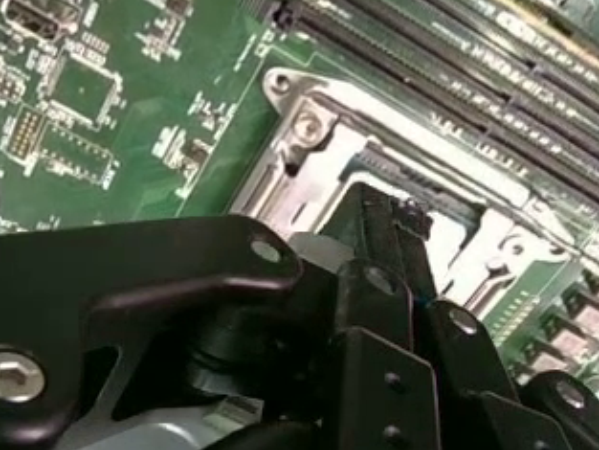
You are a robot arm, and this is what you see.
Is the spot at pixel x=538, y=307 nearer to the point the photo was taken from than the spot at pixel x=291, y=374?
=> No
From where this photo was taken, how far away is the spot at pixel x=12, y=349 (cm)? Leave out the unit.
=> 7.4
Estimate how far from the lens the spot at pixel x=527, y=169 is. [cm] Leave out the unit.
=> 21.0
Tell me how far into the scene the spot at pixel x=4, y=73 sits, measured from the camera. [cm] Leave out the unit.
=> 21.0
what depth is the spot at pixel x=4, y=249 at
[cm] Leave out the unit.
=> 8.7
